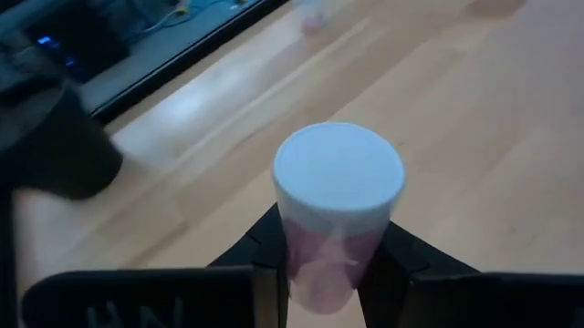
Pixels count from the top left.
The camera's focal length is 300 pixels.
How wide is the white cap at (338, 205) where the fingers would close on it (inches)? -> Just about 1.0in.
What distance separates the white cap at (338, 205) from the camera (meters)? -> Looks like 0.055m.
